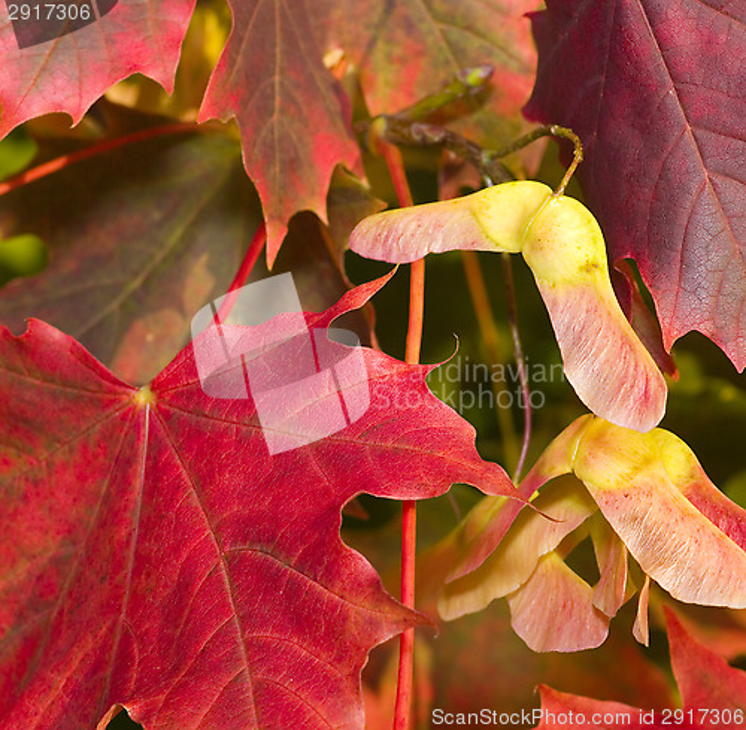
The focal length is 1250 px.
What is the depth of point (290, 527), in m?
0.220
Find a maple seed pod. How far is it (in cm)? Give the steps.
Pixel: (555, 276)
Edges: (439, 202), (666, 390)
Apparent size = sqrt((666 - 439)^2 + (390 - 202)^2) = 295 px
Actual size ≈ 5.2 cm
Depth = focal length * actual size / apparent size = 1250 * 5.2 / 295 = 22.0 cm
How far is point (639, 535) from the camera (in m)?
0.215
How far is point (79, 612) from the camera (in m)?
0.232
